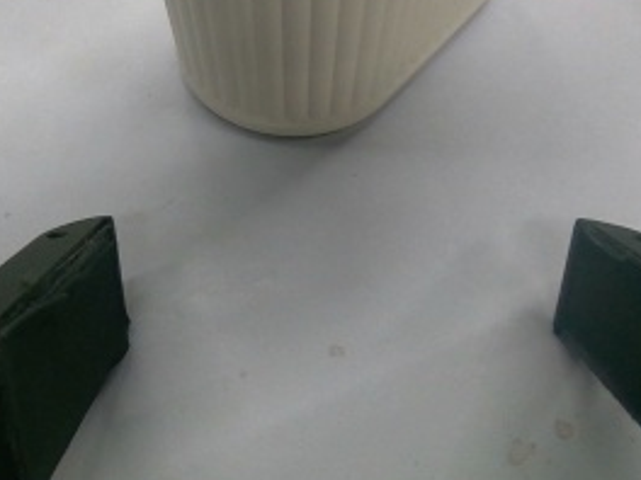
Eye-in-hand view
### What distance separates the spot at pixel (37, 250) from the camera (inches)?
3.1 inches

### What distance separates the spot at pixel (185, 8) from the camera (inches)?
3.9 inches

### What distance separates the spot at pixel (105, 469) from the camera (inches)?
3.5 inches

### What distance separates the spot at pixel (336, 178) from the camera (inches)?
4.7 inches

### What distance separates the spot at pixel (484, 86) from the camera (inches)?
5.2 inches

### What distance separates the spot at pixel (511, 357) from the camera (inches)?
4.0 inches

